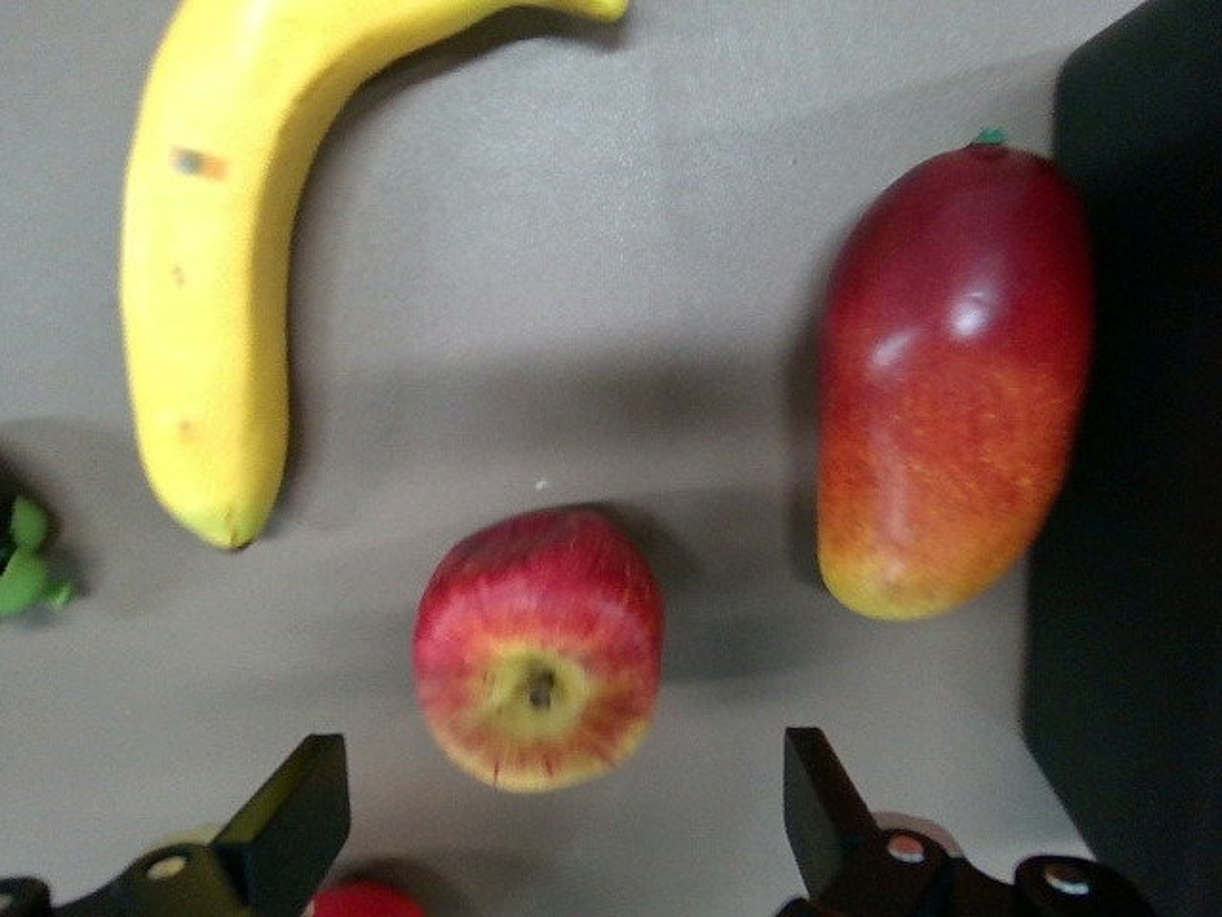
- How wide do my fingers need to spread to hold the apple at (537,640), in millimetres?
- 61 millimetres
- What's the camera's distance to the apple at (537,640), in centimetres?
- 17.7 centimetres
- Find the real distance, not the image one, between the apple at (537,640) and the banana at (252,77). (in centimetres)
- 14.5 centimetres
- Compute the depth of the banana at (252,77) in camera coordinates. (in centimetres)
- 16.7 centimetres
